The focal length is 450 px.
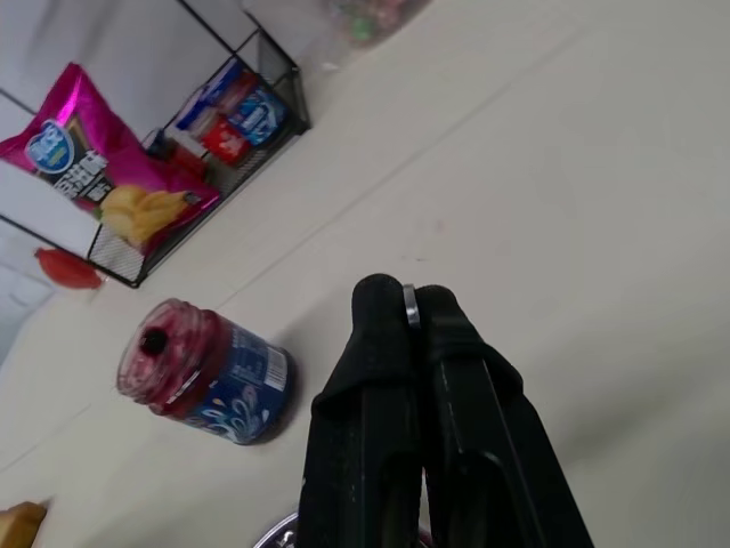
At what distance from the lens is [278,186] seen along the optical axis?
44.1 centimetres

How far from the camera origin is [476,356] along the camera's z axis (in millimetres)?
70

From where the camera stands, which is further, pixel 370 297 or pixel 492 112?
pixel 492 112

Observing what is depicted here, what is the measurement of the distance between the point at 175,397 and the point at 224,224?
0.946 ft

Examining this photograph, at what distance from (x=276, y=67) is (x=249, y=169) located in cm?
12.6

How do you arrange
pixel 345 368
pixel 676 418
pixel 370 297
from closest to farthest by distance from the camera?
1. pixel 345 368
2. pixel 370 297
3. pixel 676 418

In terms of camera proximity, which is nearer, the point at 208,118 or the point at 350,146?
the point at 350,146

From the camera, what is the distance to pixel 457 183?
272 millimetres

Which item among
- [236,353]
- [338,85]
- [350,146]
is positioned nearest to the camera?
[236,353]

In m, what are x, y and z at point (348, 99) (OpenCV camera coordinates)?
(-0.009, -0.174, 0.444)

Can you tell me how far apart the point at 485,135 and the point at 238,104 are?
0.923ft

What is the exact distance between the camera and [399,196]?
0.302m

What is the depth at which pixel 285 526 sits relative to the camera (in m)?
0.194

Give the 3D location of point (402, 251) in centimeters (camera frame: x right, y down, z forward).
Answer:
(2.7, -1.4, 27.1)

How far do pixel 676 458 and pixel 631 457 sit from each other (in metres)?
0.012

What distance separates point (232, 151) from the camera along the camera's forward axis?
1.696 ft

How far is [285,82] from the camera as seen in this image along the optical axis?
20.48 inches

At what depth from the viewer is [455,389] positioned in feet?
0.209

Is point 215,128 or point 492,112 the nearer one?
point 492,112

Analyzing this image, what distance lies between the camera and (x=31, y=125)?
464mm

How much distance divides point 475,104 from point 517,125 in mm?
48

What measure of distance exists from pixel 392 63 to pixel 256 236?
0.209 metres

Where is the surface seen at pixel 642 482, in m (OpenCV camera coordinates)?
(0.089, 0.065, 0.139)
